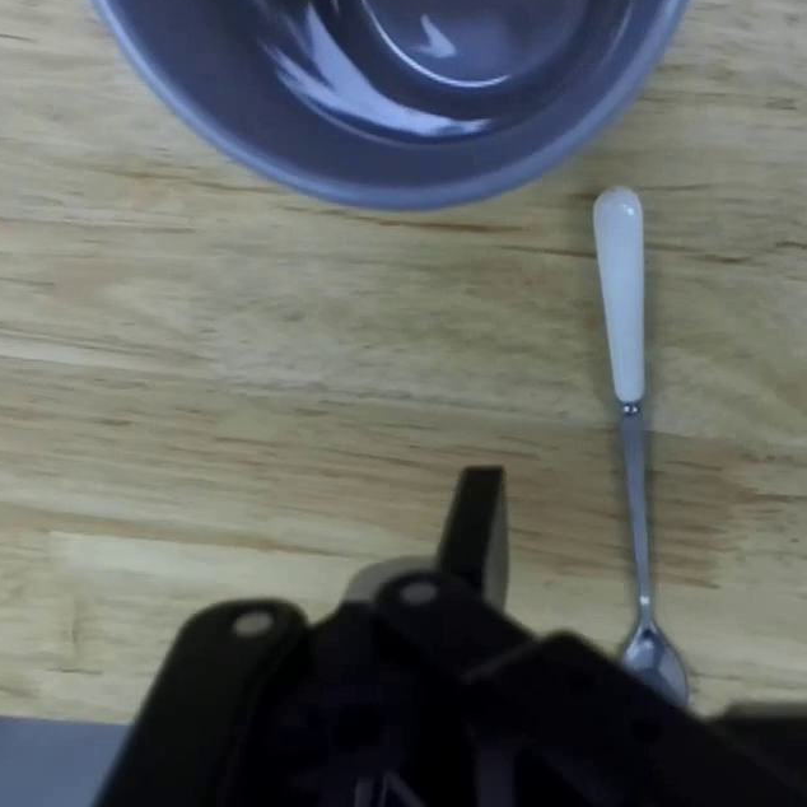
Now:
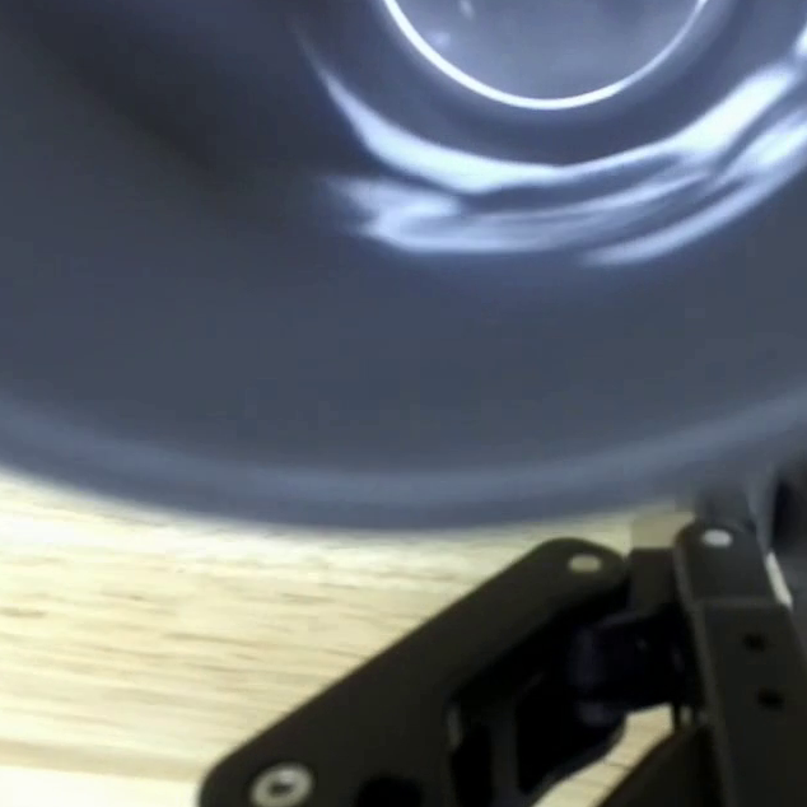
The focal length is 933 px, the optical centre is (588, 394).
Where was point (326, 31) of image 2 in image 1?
[338, 38]
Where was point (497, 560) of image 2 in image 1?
[440, 385]
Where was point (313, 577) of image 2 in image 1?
[317, 396]
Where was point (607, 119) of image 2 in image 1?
[507, 94]
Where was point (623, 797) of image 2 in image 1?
on the gripper
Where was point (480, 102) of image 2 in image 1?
[430, 82]
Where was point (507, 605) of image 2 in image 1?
on the gripper
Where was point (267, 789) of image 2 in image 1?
on the gripper
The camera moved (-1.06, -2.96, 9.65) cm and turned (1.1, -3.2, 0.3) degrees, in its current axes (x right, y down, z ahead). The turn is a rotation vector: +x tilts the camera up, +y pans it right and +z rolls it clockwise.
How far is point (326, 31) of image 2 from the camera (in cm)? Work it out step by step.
Match in image 1: (338, 38)
Lens distortion: small
With the camera's turn undone = (338, 38) rotated by (-1.1, 3.2, -0.3) degrees = (393, 64)
Parallax in x = 393 − 326 = 67 px
Pixels from centre = 393 − 588 = -195 px
Depth = (focal length × move right − pixels from centre × move ahead) ÷ parallax = (933 × (-1.06) − (-195) × 9.65) ÷ 67 = (-988.98 − (-1881.75)) ÷ 67 = 892.77 ÷ 67 = 13.3 cm
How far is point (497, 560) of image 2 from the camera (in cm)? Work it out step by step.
Match in image 1: (440, 385)
Lens distortion: small
With the camera's turn undone = (440, 385) rotated by (-1.1, 3.2, -0.3) degrees = (493, 404)
Parallax in y = 404 − 560 = -156 px
Pixels from centre = 404 − 394 = 10 px
Depth = (focal length × move down − pixels from centre × move ahead) ÷ parallax = (933 × (-2.96) − 10 × 9.65) ÷ (-156) = (-2761.68 − 96.5) ÷ (-156) = -2858.18 ÷ (-156) = 18.3 cm
